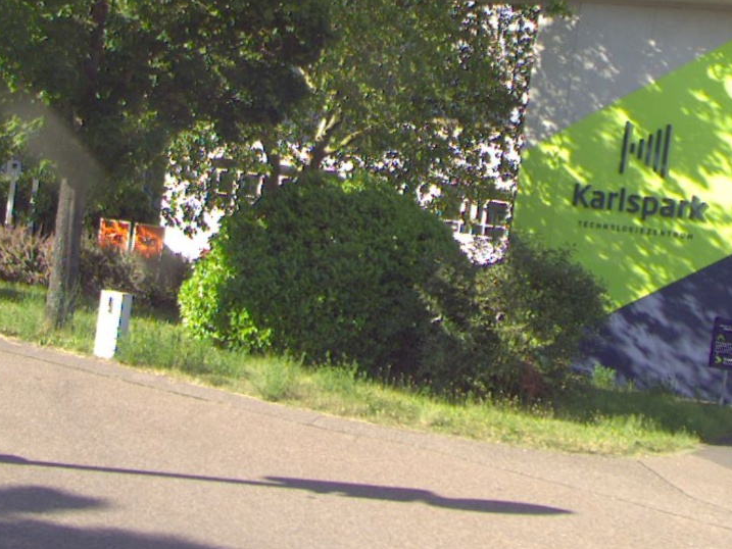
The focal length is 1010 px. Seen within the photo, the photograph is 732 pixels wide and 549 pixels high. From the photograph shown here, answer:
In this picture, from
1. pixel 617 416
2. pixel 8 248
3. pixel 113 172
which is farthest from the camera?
pixel 8 248

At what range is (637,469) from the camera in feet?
33.8

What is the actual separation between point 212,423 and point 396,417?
7.63 ft

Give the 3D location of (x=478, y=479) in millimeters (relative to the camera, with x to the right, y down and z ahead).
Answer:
(901, 1607, 8375)

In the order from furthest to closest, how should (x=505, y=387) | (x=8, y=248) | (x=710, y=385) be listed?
(x=8, y=248) > (x=710, y=385) > (x=505, y=387)

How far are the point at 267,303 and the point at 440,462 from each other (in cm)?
592

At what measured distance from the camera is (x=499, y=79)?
24.3 metres

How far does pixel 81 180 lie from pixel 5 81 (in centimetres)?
190

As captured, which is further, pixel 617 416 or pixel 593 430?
pixel 617 416

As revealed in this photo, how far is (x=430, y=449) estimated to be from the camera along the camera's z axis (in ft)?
30.6

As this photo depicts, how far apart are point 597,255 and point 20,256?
13942 mm

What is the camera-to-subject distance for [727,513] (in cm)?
888

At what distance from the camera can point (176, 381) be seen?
35.1ft

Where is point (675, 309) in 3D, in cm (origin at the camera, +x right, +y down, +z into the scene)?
(629, 69, 2139)

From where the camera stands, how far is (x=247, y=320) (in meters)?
14.3

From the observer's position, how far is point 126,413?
28.3 ft

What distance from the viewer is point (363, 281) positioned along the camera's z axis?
47.1ft

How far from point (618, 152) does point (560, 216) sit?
1.73 m

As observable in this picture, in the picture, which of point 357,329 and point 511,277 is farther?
point 357,329

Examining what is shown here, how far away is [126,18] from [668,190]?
13161mm

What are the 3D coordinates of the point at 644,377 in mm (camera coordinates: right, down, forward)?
(5305, 1911, 20030)

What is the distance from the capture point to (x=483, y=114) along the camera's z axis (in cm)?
2582

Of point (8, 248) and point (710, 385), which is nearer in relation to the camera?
point (710, 385)
